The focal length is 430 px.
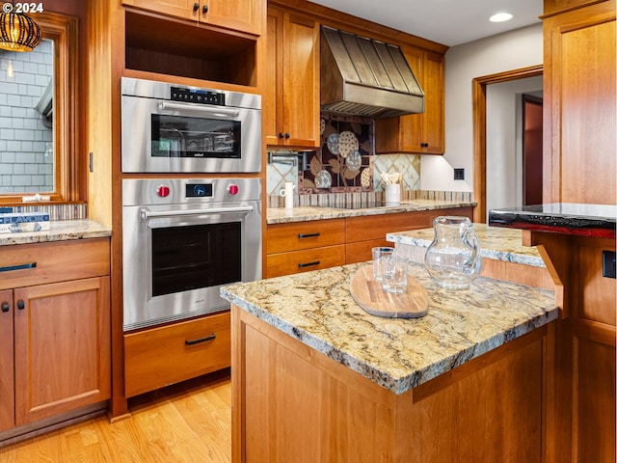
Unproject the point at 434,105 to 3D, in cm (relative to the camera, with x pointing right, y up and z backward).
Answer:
(121, 121, -417)

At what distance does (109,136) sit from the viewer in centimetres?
204

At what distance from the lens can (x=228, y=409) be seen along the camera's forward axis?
2.19m

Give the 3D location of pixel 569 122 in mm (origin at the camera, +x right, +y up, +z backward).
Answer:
(1745, 732, -2902)

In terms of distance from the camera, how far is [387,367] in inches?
29.4

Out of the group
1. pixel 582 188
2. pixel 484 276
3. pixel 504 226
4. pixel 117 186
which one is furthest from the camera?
pixel 582 188

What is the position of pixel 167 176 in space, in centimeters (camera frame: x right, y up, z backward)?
(-71, 28, -217)

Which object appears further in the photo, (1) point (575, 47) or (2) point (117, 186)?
(1) point (575, 47)

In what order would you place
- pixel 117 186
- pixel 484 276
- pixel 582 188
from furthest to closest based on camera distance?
1. pixel 582 188
2. pixel 117 186
3. pixel 484 276

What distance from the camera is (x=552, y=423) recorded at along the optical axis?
1.20 m

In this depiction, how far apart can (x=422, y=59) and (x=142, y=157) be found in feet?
9.72

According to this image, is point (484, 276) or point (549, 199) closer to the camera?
point (484, 276)

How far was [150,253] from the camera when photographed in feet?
7.05

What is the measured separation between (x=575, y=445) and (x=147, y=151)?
2016 millimetres

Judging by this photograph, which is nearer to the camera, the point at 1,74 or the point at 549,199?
the point at 1,74

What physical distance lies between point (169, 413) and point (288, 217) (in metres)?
1.27

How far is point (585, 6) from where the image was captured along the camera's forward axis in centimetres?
280

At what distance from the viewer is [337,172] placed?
383 cm

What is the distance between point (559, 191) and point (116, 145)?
277cm

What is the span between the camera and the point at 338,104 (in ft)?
10.7

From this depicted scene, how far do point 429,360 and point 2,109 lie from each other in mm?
2593

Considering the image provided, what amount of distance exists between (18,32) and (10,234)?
39.9 inches

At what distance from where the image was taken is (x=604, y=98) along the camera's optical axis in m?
2.75
